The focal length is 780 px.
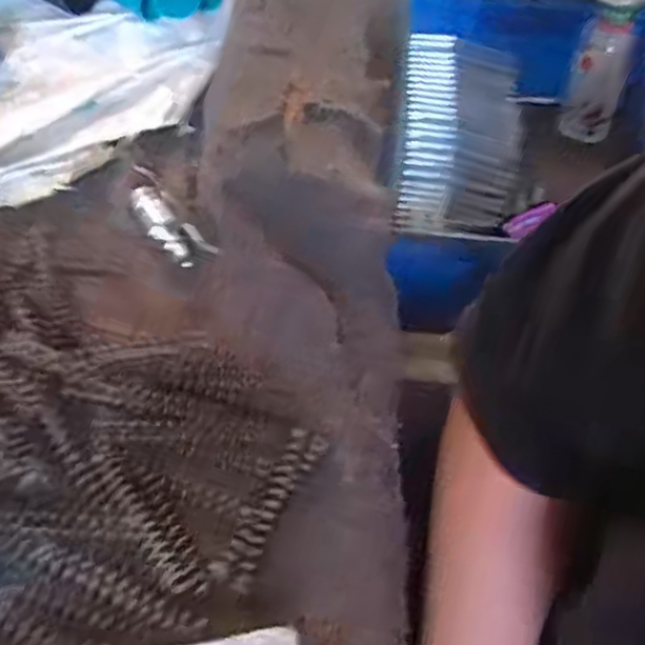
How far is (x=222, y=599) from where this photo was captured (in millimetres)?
323

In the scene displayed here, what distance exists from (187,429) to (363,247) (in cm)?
12.9

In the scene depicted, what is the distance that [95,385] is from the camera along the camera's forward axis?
0.368 metres

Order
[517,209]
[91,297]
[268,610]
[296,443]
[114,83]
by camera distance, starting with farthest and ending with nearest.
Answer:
[517,209], [114,83], [91,297], [296,443], [268,610]

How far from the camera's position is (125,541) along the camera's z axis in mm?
332

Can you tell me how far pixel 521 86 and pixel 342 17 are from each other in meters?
0.548

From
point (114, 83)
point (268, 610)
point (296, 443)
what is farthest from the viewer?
point (114, 83)

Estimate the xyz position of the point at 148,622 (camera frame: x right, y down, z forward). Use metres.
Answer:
(-0.068, 0.118, 0.316)

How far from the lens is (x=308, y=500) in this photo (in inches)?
13.83

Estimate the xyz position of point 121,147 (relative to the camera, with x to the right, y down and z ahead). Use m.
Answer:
(-0.122, -0.106, 0.470)

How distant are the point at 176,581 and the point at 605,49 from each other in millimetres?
809

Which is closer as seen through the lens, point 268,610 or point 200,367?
point 268,610

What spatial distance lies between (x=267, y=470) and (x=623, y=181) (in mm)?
198

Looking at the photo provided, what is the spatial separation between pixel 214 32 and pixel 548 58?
563mm

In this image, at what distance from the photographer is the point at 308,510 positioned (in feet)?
1.146

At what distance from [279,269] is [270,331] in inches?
1.43

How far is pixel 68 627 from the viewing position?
31.4cm

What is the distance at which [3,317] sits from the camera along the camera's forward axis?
1.234 feet

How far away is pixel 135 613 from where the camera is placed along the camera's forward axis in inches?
12.49

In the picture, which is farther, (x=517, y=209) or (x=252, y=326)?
(x=517, y=209)

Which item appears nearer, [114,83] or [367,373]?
[367,373]

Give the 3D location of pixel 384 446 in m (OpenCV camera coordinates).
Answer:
(0.029, 0.058, 0.368)

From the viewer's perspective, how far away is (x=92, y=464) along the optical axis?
35.0 centimetres
